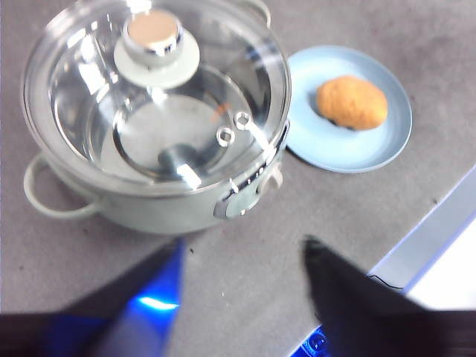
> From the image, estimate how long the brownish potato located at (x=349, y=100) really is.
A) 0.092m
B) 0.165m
A)
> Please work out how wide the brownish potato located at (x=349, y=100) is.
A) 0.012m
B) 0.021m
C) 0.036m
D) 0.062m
D)
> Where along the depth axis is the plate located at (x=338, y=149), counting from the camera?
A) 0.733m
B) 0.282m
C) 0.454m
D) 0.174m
C)
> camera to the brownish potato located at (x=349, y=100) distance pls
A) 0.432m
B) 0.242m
A)
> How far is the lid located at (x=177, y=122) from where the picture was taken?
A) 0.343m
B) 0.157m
A)
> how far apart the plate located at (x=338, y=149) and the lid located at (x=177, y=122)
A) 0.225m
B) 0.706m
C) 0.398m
A)
